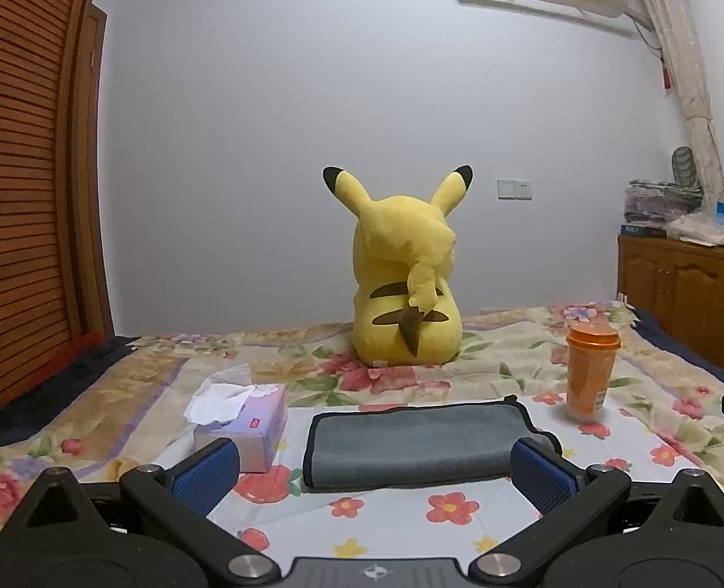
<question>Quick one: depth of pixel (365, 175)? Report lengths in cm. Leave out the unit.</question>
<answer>182.8</answer>
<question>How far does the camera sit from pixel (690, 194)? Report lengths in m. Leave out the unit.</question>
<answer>1.520</answer>
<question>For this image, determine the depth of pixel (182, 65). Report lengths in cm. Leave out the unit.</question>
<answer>168.6</answer>
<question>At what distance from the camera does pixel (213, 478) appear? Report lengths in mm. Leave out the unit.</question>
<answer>118</answer>
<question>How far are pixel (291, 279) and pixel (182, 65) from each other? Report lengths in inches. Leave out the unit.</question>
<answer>47.5</answer>
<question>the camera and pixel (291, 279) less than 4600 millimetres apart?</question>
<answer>yes</answer>
